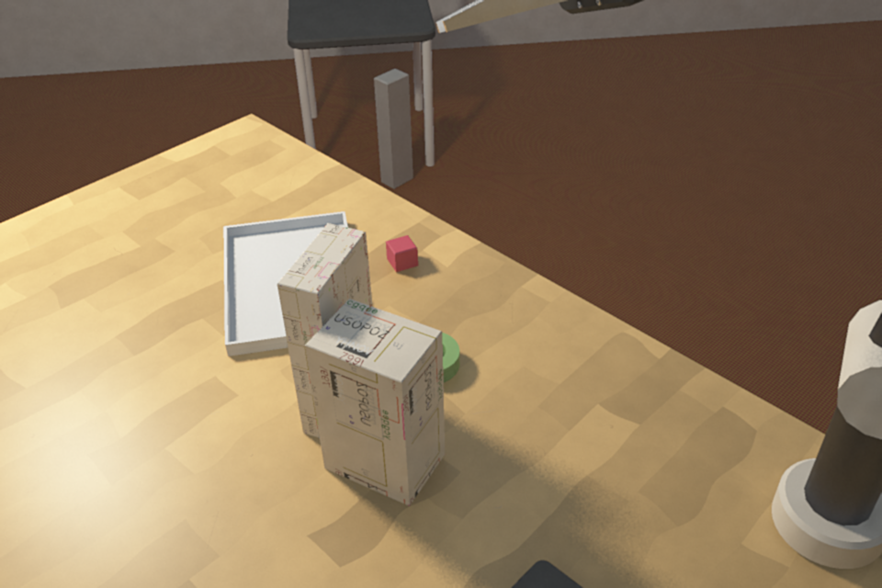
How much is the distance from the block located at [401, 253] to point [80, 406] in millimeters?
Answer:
approx 372 millimeters
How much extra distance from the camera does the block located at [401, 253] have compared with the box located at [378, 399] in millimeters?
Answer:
Around 306 millimeters, I think.
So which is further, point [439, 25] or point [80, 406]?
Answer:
Point [80, 406] is further.
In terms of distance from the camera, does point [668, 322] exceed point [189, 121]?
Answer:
no
